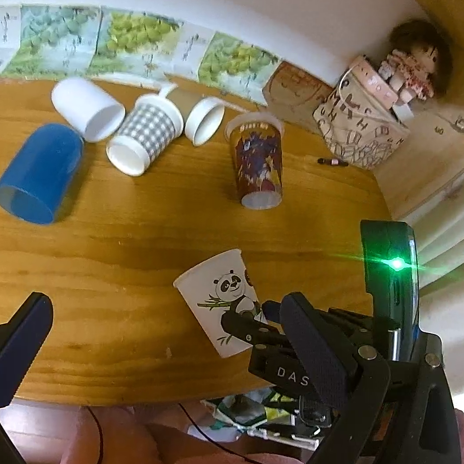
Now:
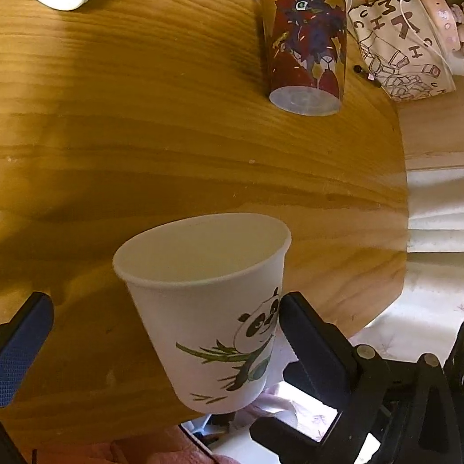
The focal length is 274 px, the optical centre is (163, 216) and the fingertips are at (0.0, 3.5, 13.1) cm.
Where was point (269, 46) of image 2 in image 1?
[237, 174]
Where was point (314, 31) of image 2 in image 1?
[254, 159]
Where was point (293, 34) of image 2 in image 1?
[245, 164]
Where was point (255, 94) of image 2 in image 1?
[234, 204]
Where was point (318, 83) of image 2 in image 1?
[260, 188]
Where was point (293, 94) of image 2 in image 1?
[251, 198]
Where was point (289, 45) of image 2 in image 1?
[244, 172]
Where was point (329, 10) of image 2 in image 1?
[262, 142]
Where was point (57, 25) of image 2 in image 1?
[130, 182]
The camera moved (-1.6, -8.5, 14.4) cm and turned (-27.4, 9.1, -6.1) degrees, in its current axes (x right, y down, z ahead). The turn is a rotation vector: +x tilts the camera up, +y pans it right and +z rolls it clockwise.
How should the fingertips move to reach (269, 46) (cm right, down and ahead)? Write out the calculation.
In image 1: (237, 174)
Lens distortion: too large to triangulate
Estimated depth ≈ 15.7 cm
Right of the camera ≈ 7.6 cm
Down from the camera ≈ -12.1 cm
From the fingertips = (right, down, depth) − fingertips = (7.6, -12.1, 15.7) − (0.0, 3.5, 13.1) = (7.6, -15.6, 2.6) cm
Between the fingers? no
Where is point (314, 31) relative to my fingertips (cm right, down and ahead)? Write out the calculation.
In image 1: (254, 159)
Lens distortion: too large to triangulate
Estimated depth ≈ 12.8 cm
Right of the camera ≈ 9.9 cm
Down from the camera ≈ -12.1 cm
From the fingertips = (right, down, depth) − fingertips = (9.9, -12.1, 12.8) − (0.0, 3.5, 13.1) = (9.9, -15.6, -0.3) cm
Between the fingers? no
